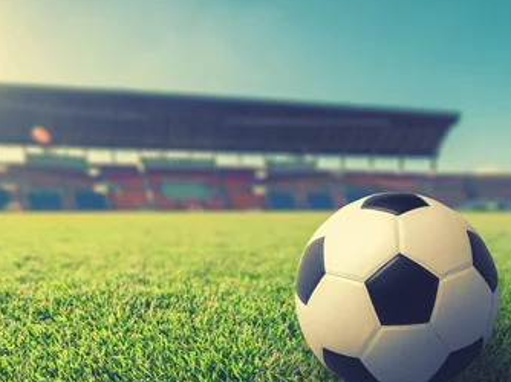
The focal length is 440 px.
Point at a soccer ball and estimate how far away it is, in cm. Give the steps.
Pixel: (397, 294)
Opposite edges: (299, 265), (494, 323)
Span in the image = √((494 − 299)² + (323 − 265)²) = 203 px
Physical span ≈ 22.0 cm
Distance = focal length × physical span ÷ span in the image = 440 × 22.0 ÷ 203 = 47.7 cm
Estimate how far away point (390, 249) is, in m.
0.477
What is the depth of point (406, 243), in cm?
47.7
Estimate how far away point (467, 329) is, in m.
0.475
